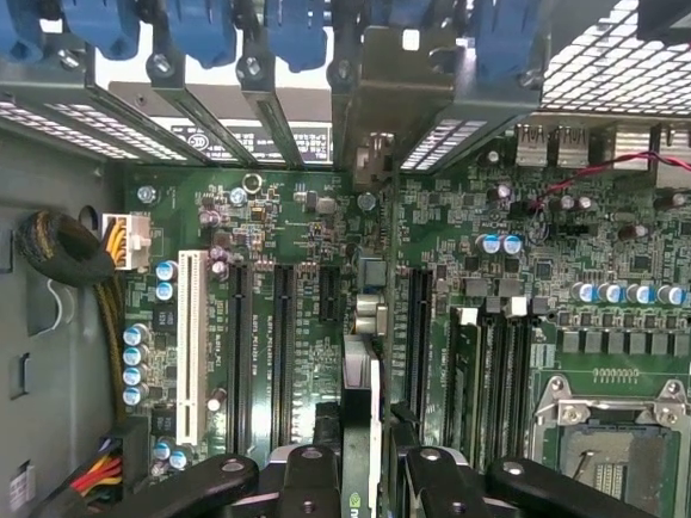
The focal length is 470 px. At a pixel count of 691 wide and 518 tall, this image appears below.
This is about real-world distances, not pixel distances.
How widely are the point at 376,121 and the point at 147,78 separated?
5.7cm

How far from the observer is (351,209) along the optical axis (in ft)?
0.71

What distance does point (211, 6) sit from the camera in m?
0.09

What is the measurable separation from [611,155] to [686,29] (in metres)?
0.12

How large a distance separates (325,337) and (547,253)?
110 millimetres

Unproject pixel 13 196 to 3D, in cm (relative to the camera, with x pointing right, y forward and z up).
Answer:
(-10.8, 15.1, 2.0)

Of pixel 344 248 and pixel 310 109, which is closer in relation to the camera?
pixel 310 109

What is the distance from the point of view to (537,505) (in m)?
0.09

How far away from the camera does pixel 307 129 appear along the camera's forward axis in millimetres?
146

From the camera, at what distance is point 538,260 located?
0.22 metres

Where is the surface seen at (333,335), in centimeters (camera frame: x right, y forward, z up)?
(-0.6, 21.7, -3.6)

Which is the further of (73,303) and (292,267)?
(292,267)

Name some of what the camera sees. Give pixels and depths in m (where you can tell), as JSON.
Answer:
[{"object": "CPU socket", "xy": [610, 426], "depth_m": 0.219}, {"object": "green motherboard", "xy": [282, 216], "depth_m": 0.215}, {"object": "gpu", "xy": [361, 380]}]

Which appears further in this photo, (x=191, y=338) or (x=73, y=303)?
(x=191, y=338)

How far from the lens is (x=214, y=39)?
95 mm

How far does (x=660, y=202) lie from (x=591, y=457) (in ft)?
0.40

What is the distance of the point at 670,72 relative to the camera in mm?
137

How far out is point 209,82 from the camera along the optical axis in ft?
0.35
